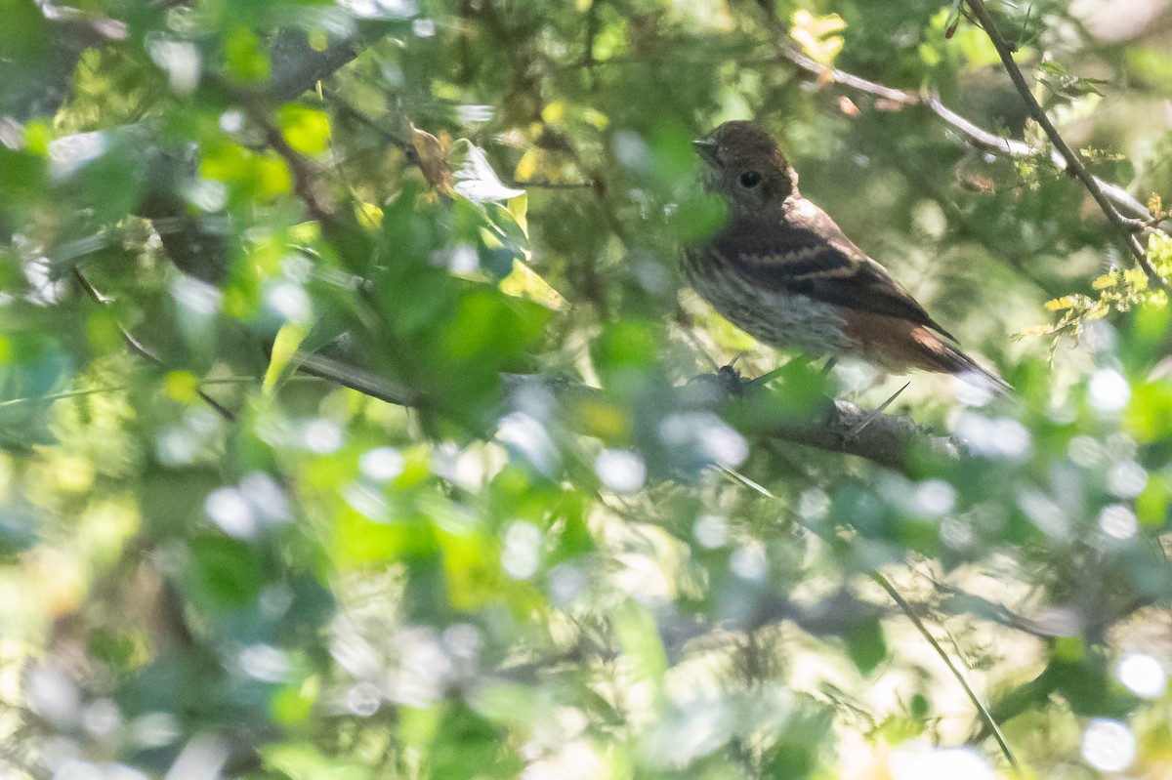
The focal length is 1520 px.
**Need depth of the tree branch located at (811, 433) from the camera. Give it in cm.**
Roughly 45.3 cm

**How far away from the viewer does the bird sit (cm)?**
Roughly 59.6 cm

**Determine whether point (459, 305) or point (818, 288) is closer to the camera.**
Point (459, 305)

**What depth would a depth sensor at the camera report for point (666, 16) (cm)?**
Roughly 56.1 cm

**The tree branch located at (811, 433) and point (459, 305): distance (cm)?**
Roughly 17.2 cm

**Determine the distance from the bird located at (805, 270) to point (666, 16). Give it in cm.**
Roughly 11.3 cm

**How far from point (818, 288) is point (1091, 463) (cm)?**
Roughly 24.4 cm

